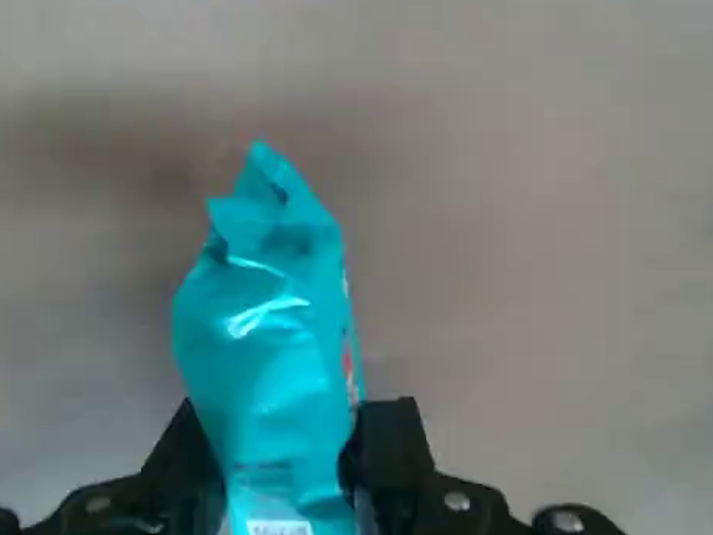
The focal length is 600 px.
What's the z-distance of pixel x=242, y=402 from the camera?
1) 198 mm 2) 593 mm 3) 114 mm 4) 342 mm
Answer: 3
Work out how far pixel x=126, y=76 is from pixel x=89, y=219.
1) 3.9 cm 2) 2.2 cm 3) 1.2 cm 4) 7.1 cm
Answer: 1
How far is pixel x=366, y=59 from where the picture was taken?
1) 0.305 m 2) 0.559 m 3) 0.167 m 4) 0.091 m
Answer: 3
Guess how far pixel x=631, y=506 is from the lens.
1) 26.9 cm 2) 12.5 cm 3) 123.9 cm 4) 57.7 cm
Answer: 1
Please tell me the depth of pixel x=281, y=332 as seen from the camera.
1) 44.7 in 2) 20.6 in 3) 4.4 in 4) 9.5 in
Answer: 3
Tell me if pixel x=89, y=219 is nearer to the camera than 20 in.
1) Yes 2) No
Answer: 1
